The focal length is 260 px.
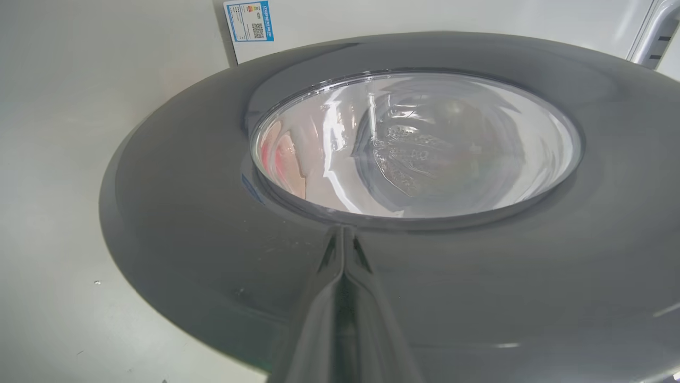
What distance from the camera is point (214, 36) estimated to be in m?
0.509

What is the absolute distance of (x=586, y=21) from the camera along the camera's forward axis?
0.318 metres
